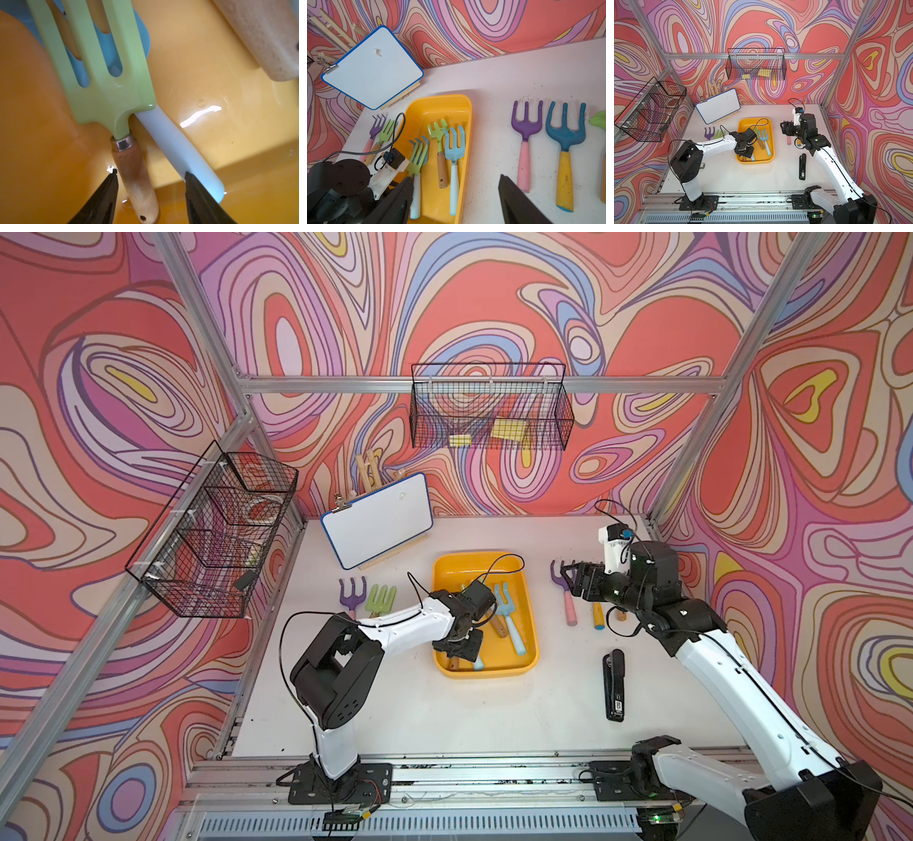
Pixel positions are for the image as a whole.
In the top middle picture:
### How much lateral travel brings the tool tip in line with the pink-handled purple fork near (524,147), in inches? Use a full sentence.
The side offset from the fingertips to the pink-handled purple fork near (524,147) works out to 6.3 inches to the right.

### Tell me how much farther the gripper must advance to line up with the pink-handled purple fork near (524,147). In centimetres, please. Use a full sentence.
The approach-axis offset between the TCP and the pink-handled purple fork near (524,147) is 17.6 centimetres.

